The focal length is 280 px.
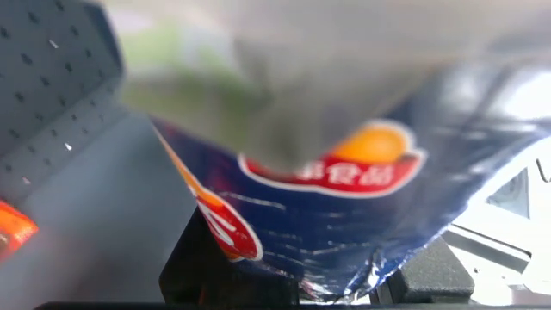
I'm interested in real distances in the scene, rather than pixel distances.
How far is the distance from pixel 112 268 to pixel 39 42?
211mm

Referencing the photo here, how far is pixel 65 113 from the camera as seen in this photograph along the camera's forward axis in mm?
291

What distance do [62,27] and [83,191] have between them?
0.533 ft

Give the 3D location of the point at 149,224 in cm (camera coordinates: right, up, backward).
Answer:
(-12.9, -6.7, -28.7)

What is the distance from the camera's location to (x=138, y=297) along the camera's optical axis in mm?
249

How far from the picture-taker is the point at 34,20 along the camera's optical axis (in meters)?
0.232

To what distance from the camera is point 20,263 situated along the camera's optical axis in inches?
10.20

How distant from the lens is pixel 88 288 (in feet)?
0.822

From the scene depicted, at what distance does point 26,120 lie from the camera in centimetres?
25.9

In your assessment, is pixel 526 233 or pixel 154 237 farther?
pixel 526 233

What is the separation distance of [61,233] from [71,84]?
15.0cm

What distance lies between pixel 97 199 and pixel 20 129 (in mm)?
94

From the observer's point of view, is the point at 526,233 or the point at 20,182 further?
the point at 526,233

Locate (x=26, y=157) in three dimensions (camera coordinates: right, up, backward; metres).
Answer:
(-0.245, 0.002, -0.273)

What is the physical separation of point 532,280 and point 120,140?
22.93 inches

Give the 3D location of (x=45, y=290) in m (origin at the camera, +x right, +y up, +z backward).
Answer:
(-0.205, -0.117, -0.248)

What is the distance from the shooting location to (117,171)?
31.7cm

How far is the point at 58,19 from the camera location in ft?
0.813

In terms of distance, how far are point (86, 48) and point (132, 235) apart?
0.639 feet

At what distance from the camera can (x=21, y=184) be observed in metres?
0.281
